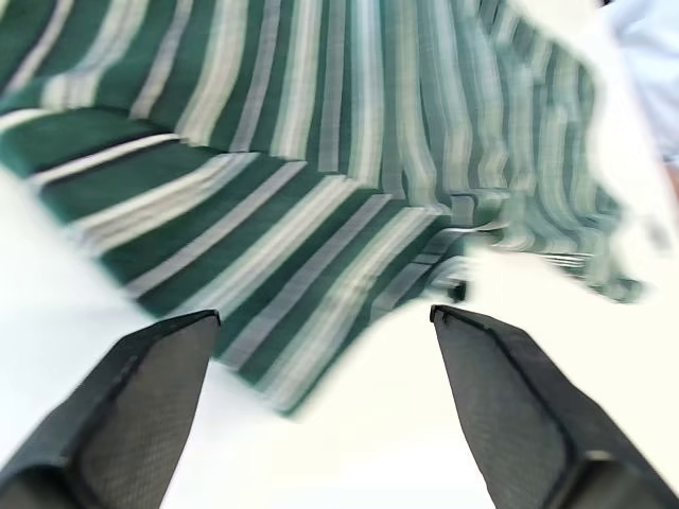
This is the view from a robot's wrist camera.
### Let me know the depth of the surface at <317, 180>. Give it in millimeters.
162mm

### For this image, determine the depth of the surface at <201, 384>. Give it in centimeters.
9.0cm

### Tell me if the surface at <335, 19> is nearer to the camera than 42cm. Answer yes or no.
Yes

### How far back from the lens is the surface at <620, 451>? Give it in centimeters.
4.9cm

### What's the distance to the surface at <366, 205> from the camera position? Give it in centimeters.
17.3cm

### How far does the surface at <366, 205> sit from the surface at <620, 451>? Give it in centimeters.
14.3cm

